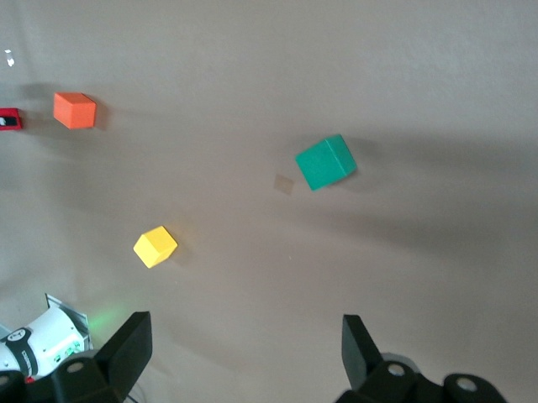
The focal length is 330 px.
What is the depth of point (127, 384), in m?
0.12
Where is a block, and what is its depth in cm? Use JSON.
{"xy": [328, 161], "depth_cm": 37.6}
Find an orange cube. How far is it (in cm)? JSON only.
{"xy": [76, 109], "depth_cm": 59.0}
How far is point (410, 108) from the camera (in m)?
0.36
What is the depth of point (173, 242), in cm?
61.5
